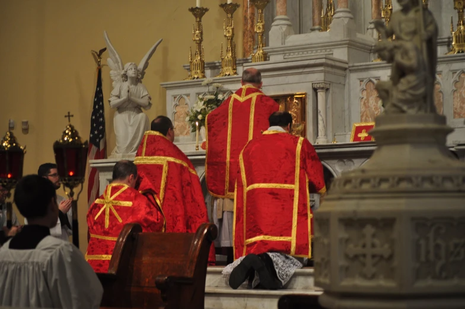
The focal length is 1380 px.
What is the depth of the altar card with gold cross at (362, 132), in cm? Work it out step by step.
Opposite edges: (350, 139), (374, 139)
Real size ≈ 26.3 cm
Apparent size = 374 - 350 = 24 px
Depth = focal length · real size / apparent size = 1380 · 26.3 / 24 = 1512.2 cm
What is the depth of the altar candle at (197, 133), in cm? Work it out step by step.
Opposite edges: (197, 120), (197, 150)
Real size ≈ 35.0 cm
Apparent size = 150 - 120 = 30 px
Depth = focal length · real size / apparent size = 1380 · 35.0 / 30 = 1610.0 cm
